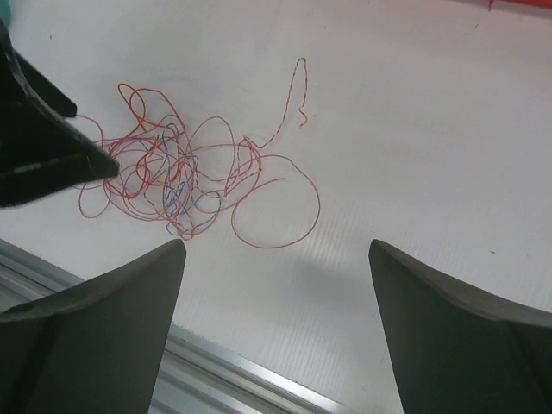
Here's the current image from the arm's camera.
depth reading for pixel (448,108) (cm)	34.1
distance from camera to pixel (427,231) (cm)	32.7
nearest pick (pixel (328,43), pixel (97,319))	pixel (97,319)
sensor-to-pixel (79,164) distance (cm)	21.0
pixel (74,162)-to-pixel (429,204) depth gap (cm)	12.3
